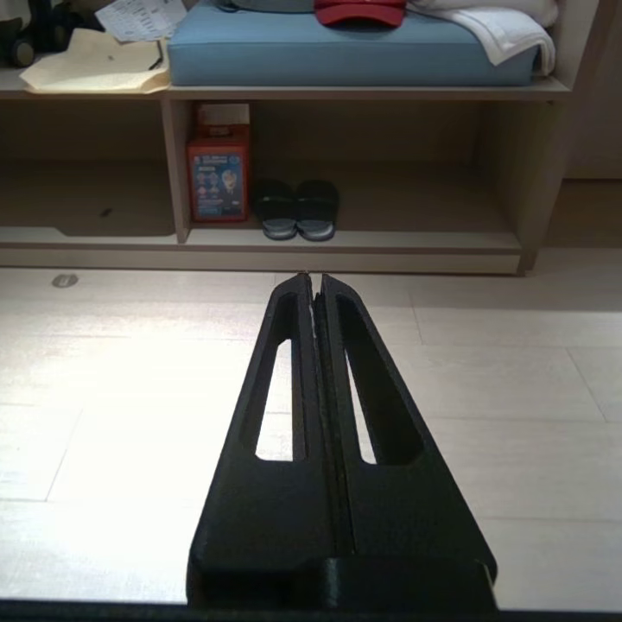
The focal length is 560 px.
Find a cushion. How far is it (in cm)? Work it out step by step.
Pixel: (245, 48)
Edges: (169, 43), (479, 43)
Span in pixels = 479 - 169 = 310 px
True span ≈ 59.3 cm
Distance = focal length · true span / span in pixels = 560 · 59.3 / 310 = 107.1 cm
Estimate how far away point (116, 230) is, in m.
1.381
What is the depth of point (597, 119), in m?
1.615
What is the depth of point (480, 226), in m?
1.374
